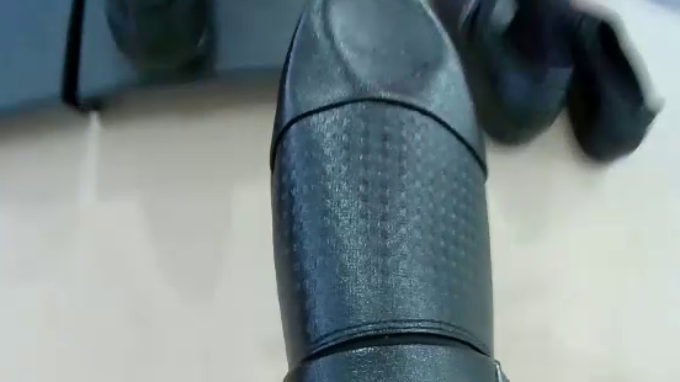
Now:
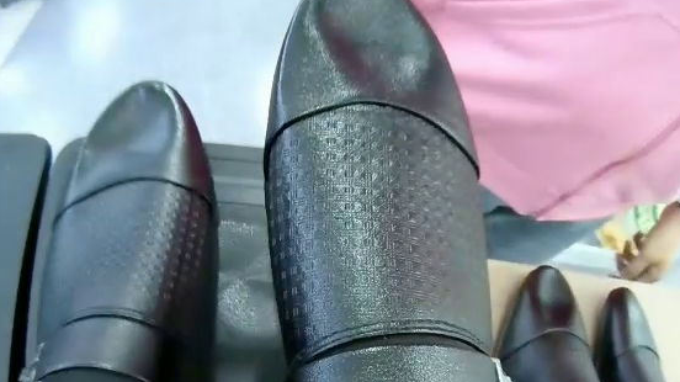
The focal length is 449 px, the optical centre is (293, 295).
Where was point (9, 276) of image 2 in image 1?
out of view
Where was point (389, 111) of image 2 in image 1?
moved
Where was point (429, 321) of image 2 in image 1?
moved
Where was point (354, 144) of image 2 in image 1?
moved
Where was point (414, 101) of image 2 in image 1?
moved
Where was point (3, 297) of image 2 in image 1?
out of view
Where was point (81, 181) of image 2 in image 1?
out of view
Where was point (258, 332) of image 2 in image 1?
out of view
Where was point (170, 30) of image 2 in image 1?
out of view
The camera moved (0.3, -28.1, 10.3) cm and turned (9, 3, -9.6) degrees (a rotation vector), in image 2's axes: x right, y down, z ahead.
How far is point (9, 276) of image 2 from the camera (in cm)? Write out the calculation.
Same point in image 1: out of view, so can't triangulate
Depth by eye ≈ 22.5 cm
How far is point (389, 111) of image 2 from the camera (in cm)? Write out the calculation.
Same point in image 1: it moved, so can't triangulate
Depth by eye ≈ 11.8 cm
